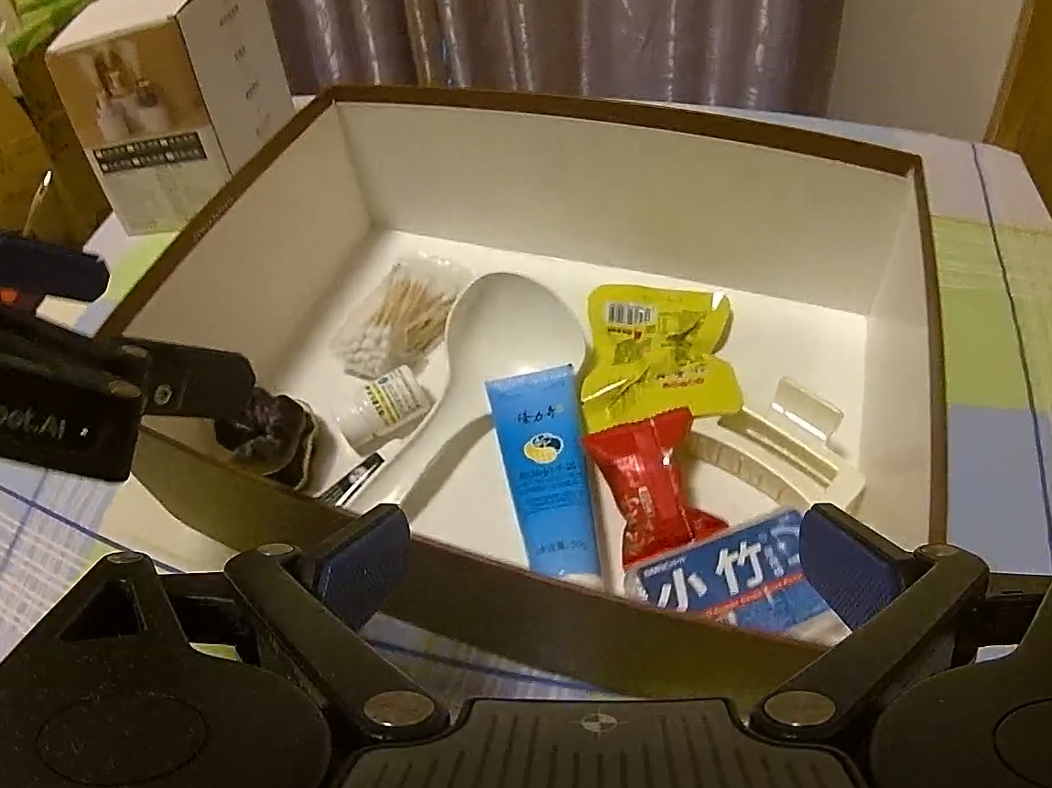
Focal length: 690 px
**If the yellow pouch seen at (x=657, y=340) rolls and bumps the small white bottle seen at (x=388, y=402), does the small white bottle seen at (x=388, y=402) get pushed left or right as the camera sees it?**
left

**To crop this photo so the small white bottle seen at (x=388, y=402) stays in but the yellow pouch is cut off, which side should I trim from, left or right?**
right

